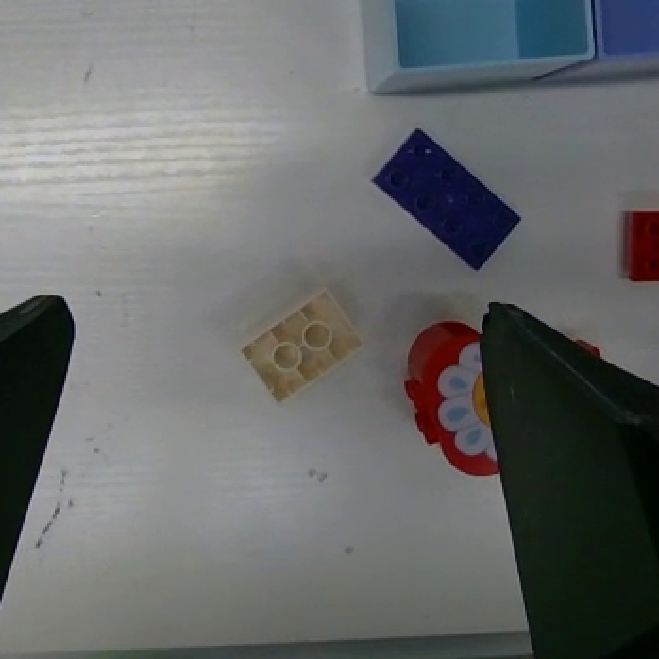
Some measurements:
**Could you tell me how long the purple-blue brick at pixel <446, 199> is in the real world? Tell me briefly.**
Around 0.062 metres, longest side.

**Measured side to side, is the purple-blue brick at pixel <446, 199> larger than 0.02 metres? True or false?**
True

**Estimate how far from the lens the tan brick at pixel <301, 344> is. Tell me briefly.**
Somewhere near 0.322 metres.

